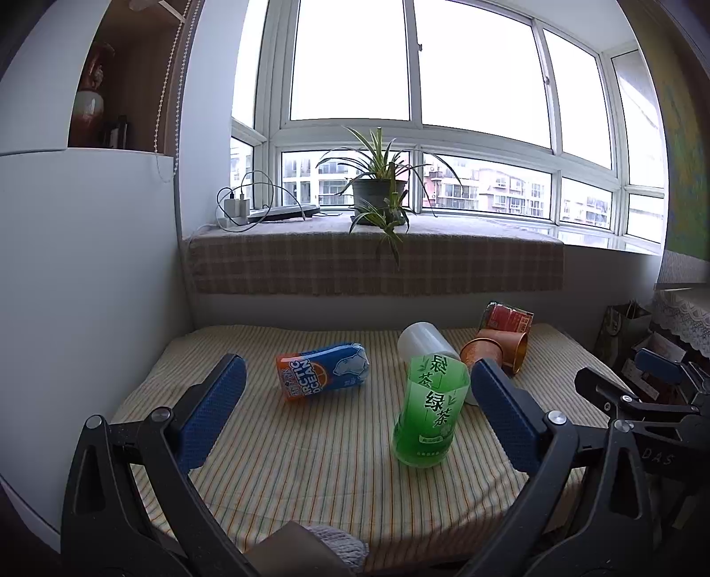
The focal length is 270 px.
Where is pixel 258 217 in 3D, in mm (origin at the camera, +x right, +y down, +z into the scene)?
(-296, -194, 789)

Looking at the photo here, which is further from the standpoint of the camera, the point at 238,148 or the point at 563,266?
the point at 238,148

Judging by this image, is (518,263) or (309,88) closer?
(518,263)

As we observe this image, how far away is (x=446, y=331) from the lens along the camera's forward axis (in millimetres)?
551

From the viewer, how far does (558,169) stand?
120.4cm

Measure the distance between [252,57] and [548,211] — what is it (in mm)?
1820

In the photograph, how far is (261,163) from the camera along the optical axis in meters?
1.16

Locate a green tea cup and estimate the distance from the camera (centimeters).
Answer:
[430,412], 21.6 centimeters

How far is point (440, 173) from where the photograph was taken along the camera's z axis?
4.177 feet

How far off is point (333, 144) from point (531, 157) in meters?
1.10

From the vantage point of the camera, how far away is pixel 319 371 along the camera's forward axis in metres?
0.34

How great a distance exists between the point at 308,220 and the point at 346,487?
68.1 centimetres

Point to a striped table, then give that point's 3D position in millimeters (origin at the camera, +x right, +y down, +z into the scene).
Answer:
(337, 470), at (-19, 203, 242)

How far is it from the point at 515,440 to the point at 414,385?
0.517 ft

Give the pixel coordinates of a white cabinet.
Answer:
[80,288]

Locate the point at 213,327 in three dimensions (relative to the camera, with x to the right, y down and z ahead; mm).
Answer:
(-316, 103, 547)

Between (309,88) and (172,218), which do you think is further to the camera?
(309,88)

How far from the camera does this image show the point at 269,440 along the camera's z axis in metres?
0.28

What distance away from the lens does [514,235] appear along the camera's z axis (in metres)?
0.58

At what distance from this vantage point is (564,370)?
0.38 metres
